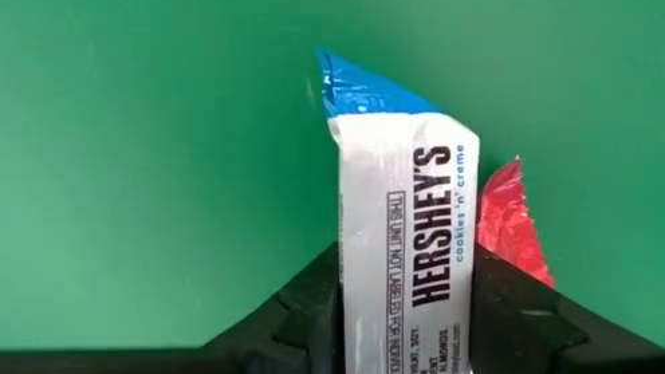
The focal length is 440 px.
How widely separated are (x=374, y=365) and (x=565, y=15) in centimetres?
9.5

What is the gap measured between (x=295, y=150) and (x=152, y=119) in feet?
0.130

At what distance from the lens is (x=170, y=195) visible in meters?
0.127

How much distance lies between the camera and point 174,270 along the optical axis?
0.133 metres

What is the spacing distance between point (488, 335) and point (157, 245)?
9.6 centimetres

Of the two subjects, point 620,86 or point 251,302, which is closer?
point 620,86

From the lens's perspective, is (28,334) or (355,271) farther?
(28,334)

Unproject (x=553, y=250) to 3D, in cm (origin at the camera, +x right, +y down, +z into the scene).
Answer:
(6.4, 1.8, 12.2)

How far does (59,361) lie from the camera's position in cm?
3.6

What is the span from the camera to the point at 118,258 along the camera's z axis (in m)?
0.133

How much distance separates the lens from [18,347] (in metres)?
0.144

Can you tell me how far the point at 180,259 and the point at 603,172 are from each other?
124mm

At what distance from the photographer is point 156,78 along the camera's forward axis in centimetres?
11.8

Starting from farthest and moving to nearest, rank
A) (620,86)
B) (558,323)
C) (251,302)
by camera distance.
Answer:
(251,302), (620,86), (558,323)

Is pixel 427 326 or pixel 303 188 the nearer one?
pixel 427 326

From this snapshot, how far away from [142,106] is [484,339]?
10.3cm

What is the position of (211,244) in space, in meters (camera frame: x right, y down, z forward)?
(-0.035, 0.017, 0.130)

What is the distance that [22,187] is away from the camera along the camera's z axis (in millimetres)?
129

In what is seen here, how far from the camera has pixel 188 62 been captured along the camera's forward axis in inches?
4.57

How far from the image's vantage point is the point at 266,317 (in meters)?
0.067

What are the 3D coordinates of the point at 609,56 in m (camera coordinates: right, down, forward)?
(0.071, -0.034, 0.107)

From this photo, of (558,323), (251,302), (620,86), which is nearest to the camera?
(558,323)
